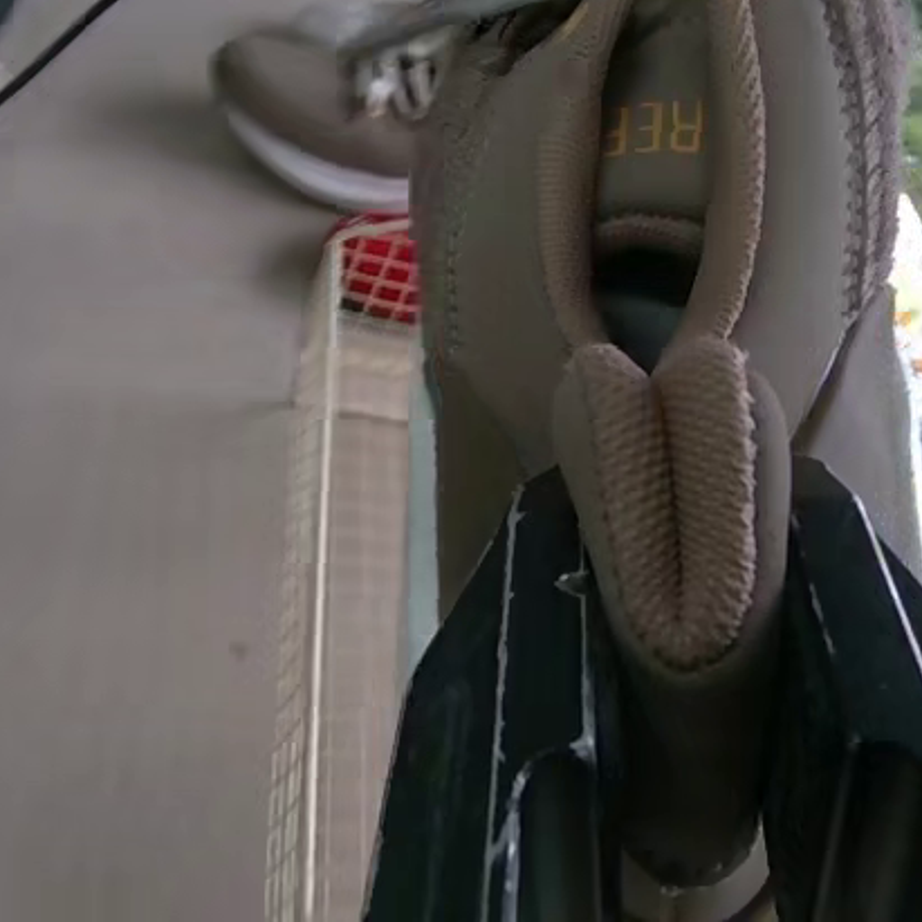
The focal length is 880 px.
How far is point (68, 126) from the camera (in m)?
0.460
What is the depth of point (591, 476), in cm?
6.9
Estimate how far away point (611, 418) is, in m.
0.070
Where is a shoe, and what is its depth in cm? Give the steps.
Position in the image: (660, 160)
Edge pixels: (432, 380), (906, 385)
Apparent size = √((906 - 432)² + (385 - 380)²) = 474 px
Actual size ≈ 6.3 cm
Distance from the camera = focal length × actual size / apparent size = 880 × 6.3 / 474 = 11.7 cm
